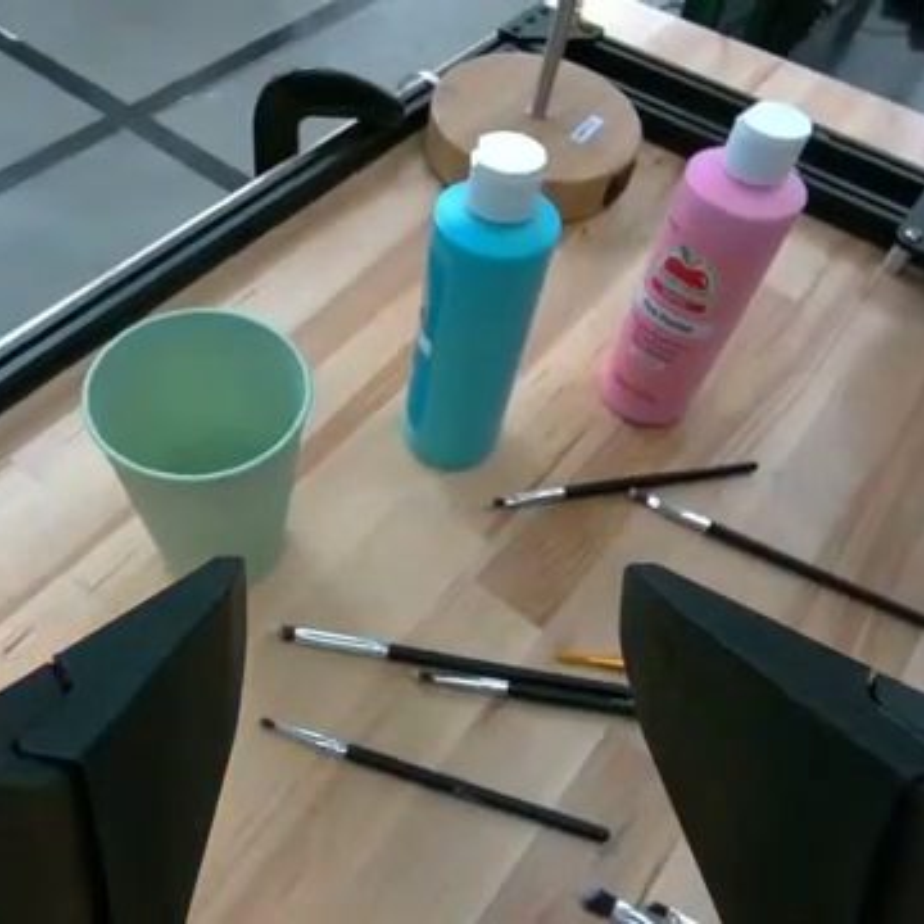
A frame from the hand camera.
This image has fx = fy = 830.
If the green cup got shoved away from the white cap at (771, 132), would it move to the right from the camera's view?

No.

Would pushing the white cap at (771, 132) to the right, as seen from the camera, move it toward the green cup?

No.

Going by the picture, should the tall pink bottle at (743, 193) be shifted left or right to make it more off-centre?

Right.

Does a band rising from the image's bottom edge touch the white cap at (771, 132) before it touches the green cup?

No.

